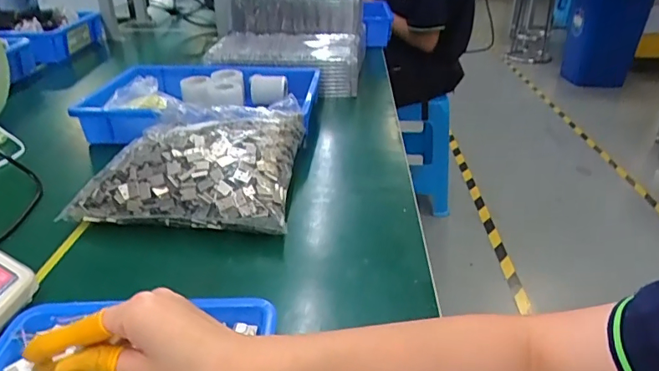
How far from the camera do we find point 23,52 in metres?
1.041

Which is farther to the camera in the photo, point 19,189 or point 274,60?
point 274,60

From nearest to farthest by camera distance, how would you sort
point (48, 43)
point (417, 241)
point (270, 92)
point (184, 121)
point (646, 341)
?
point (646, 341)
point (417, 241)
point (184, 121)
point (270, 92)
point (48, 43)

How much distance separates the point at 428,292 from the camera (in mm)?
466

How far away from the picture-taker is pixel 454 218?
200.2 cm

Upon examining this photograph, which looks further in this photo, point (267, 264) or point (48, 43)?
point (48, 43)

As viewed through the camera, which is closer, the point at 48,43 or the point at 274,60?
the point at 274,60

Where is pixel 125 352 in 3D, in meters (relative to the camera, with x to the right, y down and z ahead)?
(-0.126, 0.103, 0.300)

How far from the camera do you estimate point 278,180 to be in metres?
0.571

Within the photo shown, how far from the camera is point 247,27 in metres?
1.095

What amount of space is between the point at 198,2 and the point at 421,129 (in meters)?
0.995

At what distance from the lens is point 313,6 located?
1069 mm

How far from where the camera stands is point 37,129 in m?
1.001

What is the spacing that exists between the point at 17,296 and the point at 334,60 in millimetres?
648

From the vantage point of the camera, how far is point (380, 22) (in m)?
1.259

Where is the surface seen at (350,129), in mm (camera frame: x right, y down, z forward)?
(41, -107, 935)

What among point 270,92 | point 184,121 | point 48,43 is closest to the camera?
point 184,121

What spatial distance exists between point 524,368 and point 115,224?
449 millimetres

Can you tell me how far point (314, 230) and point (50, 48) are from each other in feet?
2.989

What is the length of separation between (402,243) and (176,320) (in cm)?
29.4

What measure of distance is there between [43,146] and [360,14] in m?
0.760

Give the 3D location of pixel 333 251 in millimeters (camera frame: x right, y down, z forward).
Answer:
(4, 72, 535)

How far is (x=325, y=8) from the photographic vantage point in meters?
1.061
